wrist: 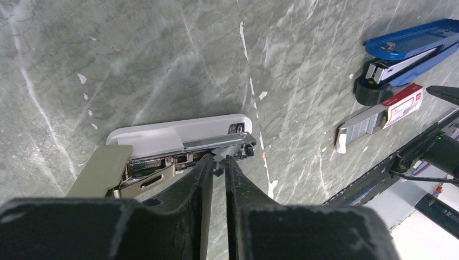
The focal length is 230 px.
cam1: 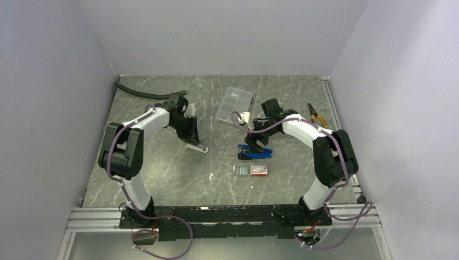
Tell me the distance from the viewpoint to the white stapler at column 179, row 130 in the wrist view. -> 0.161 m.
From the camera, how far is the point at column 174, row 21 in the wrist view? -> 0.133 m.
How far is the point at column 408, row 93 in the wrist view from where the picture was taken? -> 0.296 m.
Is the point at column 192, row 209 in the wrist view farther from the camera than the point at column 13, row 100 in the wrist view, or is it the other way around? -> The point at column 13, row 100 in the wrist view.
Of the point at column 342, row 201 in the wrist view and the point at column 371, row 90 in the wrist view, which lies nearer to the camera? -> The point at column 371, row 90 in the wrist view.
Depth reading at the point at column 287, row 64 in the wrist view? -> 0.191 m.
